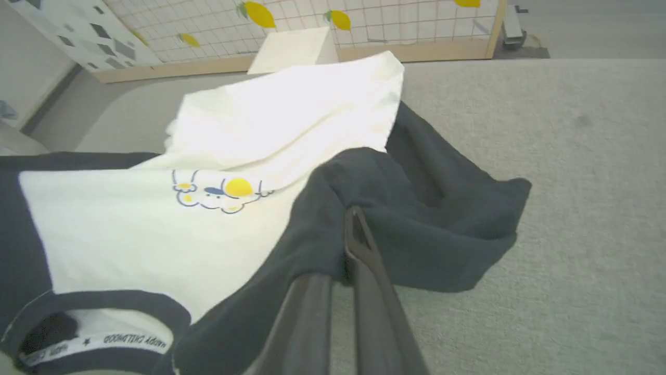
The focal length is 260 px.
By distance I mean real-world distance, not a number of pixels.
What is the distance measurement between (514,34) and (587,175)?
0.670 m

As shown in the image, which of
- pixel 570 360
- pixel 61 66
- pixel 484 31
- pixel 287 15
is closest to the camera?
pixel 570 360

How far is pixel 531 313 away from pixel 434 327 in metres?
0.065

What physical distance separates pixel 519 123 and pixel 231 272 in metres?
0.293

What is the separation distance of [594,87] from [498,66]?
9.0cm

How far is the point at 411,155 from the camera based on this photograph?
0.705 feet

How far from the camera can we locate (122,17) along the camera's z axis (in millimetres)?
900

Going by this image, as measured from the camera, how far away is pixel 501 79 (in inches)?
10.56

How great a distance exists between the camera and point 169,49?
1.003 meters

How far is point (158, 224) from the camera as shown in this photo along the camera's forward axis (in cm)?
23.0

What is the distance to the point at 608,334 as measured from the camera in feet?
0.501

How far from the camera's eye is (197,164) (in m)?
0.247

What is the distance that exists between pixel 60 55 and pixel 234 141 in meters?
2.023

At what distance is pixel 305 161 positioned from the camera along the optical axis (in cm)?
23.5

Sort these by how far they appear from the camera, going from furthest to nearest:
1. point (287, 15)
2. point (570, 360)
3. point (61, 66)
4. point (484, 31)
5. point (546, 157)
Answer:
point (61, 66)
point (287, 15)
point (484, 31)
point (546, 157)
point (570, 360)

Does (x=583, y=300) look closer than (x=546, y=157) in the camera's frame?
Yes

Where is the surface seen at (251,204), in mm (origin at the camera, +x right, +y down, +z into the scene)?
(-75, 17, 237)

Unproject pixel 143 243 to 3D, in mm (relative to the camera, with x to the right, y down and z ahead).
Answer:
(-169, 51, 225)

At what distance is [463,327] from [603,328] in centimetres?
8.6

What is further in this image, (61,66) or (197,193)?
(61,66)

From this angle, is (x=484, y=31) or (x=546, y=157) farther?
(x=484, y=31)

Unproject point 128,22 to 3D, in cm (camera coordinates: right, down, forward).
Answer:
(-76.0, -61.2, 91.4)

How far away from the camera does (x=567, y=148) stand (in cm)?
21.3
